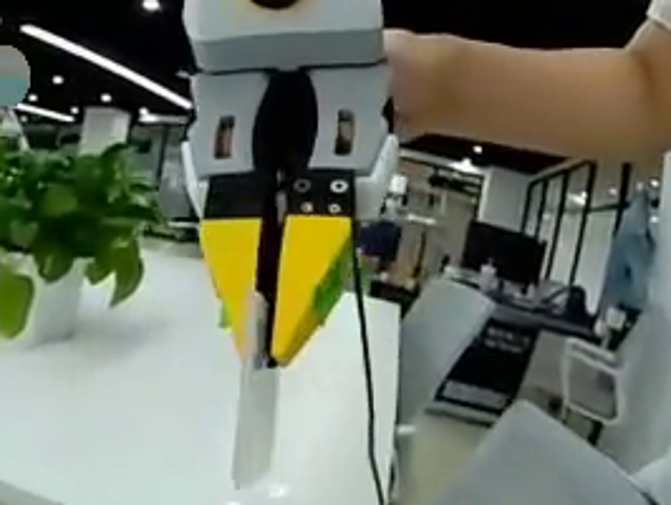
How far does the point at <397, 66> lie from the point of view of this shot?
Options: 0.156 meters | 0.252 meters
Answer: 0.252 meters
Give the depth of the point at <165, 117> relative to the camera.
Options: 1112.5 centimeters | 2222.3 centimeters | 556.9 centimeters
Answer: 556.9 centimeters
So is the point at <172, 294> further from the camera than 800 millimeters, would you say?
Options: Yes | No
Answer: Yes
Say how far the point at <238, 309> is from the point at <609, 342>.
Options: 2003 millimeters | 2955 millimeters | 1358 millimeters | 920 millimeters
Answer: 2955 millimeters
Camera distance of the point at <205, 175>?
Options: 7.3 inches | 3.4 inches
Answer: 7.3 inches
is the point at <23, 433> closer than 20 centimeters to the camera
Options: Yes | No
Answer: No
